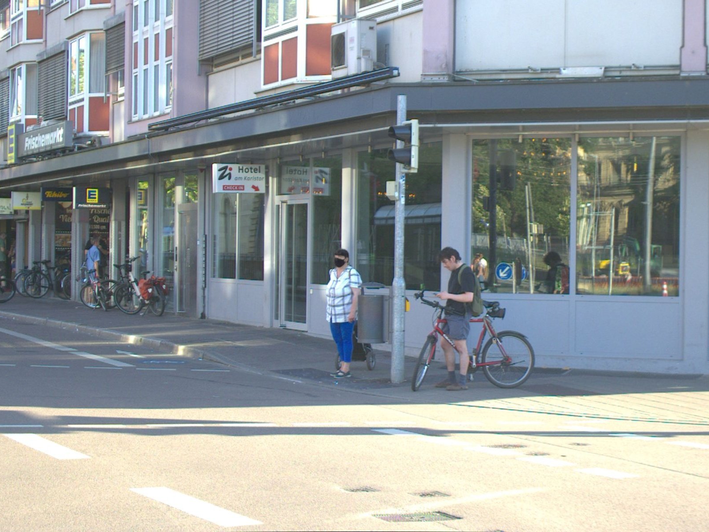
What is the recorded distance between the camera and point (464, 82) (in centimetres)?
1935

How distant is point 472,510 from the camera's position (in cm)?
921

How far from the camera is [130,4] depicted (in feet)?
117

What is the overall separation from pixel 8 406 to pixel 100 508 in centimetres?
554

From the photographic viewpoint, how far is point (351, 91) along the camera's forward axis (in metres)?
22.9

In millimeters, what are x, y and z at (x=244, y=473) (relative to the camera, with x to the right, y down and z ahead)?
(-758, 1417, 10445)

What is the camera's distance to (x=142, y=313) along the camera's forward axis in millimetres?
30458

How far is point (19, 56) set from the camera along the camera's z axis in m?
46.9

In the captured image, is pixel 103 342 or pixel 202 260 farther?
pixel 202 260

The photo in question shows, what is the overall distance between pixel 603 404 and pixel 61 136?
2326 cm

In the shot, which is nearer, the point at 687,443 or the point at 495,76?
the point at 687,443

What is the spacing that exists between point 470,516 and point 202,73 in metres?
21.4

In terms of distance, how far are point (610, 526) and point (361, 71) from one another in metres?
14.2

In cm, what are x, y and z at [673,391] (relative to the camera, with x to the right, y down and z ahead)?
(363, 142, 1733)

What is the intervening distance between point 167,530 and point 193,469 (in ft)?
7.49

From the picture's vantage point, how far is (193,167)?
1224 inches

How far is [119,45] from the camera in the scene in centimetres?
3556

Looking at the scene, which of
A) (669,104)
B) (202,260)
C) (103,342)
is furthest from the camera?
(202,260)

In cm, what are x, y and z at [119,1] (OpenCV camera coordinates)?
(-559, -624, 3602)

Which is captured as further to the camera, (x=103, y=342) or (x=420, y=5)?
(x=103, y=342)

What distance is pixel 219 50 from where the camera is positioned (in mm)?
29039

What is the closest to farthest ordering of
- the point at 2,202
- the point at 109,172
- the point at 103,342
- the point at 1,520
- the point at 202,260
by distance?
the point at 1,520 → the point at 103,342 → the point at 202,260 → the point at 109,172 → the point at 2,202

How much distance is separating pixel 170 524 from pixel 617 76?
12.0 meters
